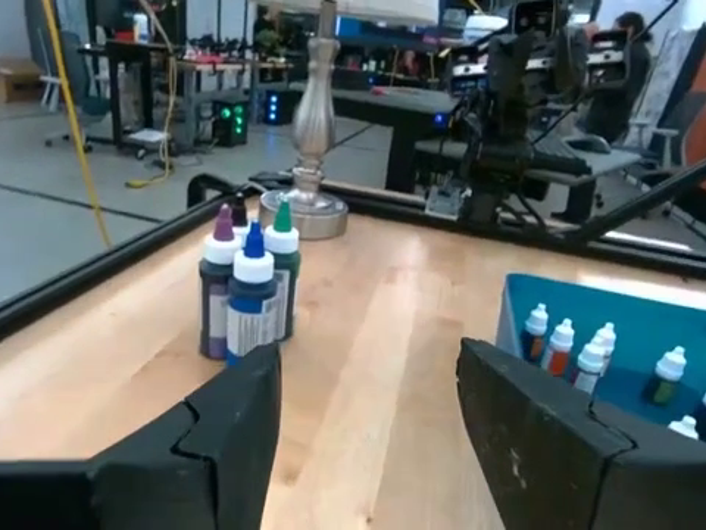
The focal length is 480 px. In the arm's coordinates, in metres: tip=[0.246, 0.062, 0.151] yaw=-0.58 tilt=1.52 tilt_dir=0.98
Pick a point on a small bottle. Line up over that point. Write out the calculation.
Small bottle: at (668, 368)
Spot straight below the gripper: below the image
Offset right in the image ≈ 0.273 m
Offset up in the image ≈ 0.212 m
Image right, in the arm's axes = (cos(yaw), sin(yaw)) = (cos(-0.58), sin(-0.58)) = (0.836, -0.548)
Image up, in the arm's axes = (-sin(yaw), cos(yaw)) = (0.548, 0.836)
Move = offset right × image right + offset up × image up = 0.273 × (0.836, -0.548) + 0.212 × (0.548, 0.836) = (0.344, 0.028) m
Goal = tip + move = (0.246, 0.062) + (0.344, 0.028) = (0.590, 0.090) m
Distance to move = √(0.344² + 0.028²) = 0.345 m
Lined up already (within 0.02 m)? 0.345 ≥ 0.02, so no
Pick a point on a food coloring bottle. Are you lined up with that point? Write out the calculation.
Food coloring bottle: at (221, 245)
Spot straight below the gripper: below the image
Offset right in the image ≈ -0.075 m
Offset up in the image ≈ 0.224 m
Image right, in the arm's axes = (cos(yaw), sin(yaw)) = (cos(-0.58), sin(-0.58)) = (0.836, -0.548)
Image up, in the arm's axes = (-sin(yaw), cos(yaw)) = (0.548, 0.836)
Move = offset right × image right + offset up × image up = -0.075 × (0.836, -0.548) + 0.224 × (0.548, 0.836) = (0.060, 0.228) m
Goal = tip + move = (0.246, 0.062) + (0.060, 0.228) = (0.306, 0.290) m
Distance to move = √(0.060² + 0.228²) = 0.236 m
Lined up (within 0.02 m)? 0.236 ≥ 0.02, so no
